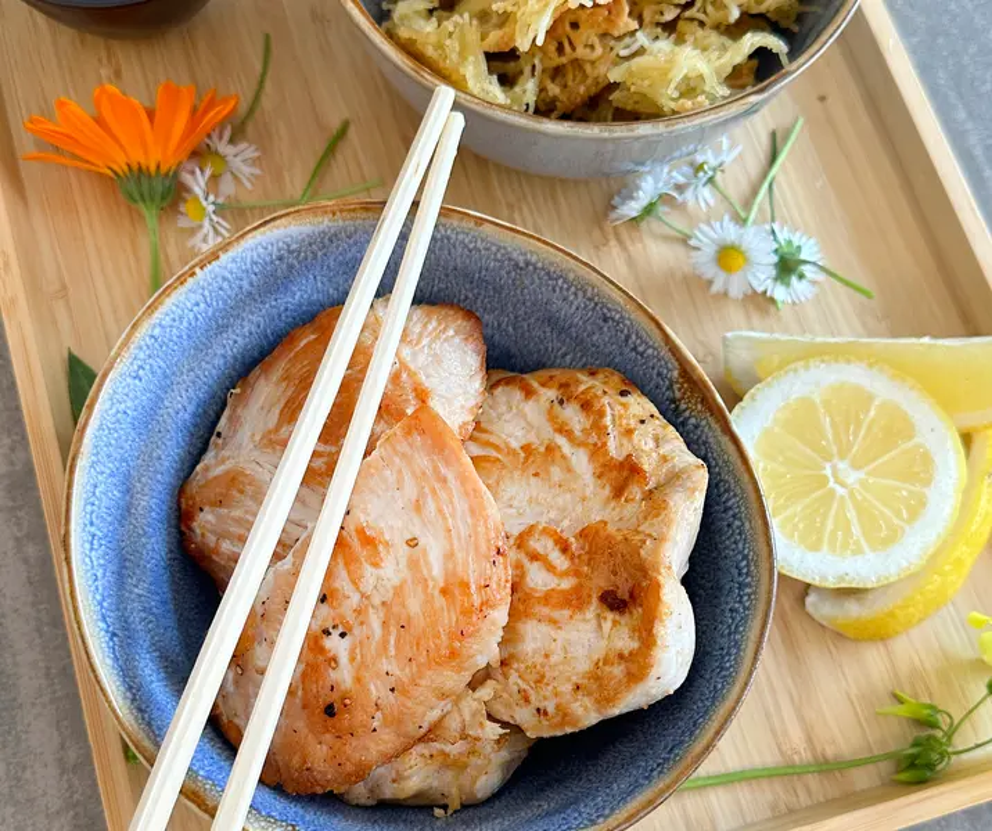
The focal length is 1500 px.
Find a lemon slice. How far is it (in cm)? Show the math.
Location: (852, 470)
Edges: (791, 367), (910, 572)
Apparent size = √((910 - 791)² + (572 - 367)²) = 237 px
True size ≈ 6.2 cm
Depth = focal length · true size / apparent size = 1500 · 6.2 / 237 = 39.2 cm
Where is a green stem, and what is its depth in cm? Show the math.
Location: (787, 772)
Edges: (679, 788), (904, 755)
Apparent size = √((904 - 679)² + (788 - 755)²) = 227 px
True size ≈ 5.7 cm
Depth = focal length · true size / apparent size = 1500 · 5.7 / 227 = 37.7 cm
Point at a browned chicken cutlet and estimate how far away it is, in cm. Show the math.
Location: (381, 615)
Edges: (290, 790), (464, 452)
Apparent size = √((464 - 290)² + (790 - 452)²) = 380 px
True size ≈ 8.5 cm
Depth = focal length · true size / apparent size = 1500 · 8.5 / 380 = 33.6 cm
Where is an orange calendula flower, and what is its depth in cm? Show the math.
Location: (132, 141)
Edges: (27, 155), (232, 111)
Apparent size = √((232 - 27)² + (155 - 111)²) = 210 px
True size ≈ 5.6 cm
Depth = focal length · true size / apparent size = 1500 · 5.6 / 210 = 40.0 cm
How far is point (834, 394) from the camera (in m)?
0.396
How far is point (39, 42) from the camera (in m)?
0.417
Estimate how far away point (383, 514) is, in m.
0.339
